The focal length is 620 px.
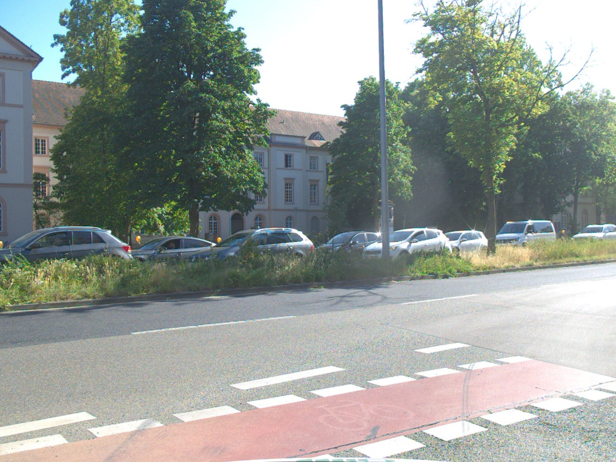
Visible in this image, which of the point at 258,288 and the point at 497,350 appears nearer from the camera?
the point at 497,350

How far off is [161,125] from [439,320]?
93.8 ft

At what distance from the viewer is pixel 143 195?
34656 mm

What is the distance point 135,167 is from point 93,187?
19.4ft

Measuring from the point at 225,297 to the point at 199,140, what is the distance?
24627 mm

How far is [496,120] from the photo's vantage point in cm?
2337

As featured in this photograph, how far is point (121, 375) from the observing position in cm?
667

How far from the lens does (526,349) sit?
332 inches

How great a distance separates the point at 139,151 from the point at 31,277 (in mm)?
23063

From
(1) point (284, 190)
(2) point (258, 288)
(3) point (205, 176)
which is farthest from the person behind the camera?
(1) point (284, 190)

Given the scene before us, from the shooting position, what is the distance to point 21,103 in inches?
1584

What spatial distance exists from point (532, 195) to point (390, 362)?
6701 centimetres

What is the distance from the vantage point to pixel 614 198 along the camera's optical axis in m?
68.8

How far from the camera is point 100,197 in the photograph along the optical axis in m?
41.1

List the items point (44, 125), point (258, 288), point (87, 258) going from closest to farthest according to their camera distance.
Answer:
point (87, 258)
point (258, 288)
point (44, 125)

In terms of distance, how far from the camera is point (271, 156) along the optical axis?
7875cm

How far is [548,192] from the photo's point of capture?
5865cm

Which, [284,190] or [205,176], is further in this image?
[284,190]

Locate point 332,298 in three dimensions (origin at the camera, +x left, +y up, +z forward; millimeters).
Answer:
(-543, -1458, 14115)

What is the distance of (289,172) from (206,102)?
4598 centimetres

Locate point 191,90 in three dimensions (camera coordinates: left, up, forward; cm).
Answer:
(642, 738, 3421)

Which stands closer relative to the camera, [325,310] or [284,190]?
[325,310]

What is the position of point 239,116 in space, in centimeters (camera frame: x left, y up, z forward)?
(436, 696, 3962)
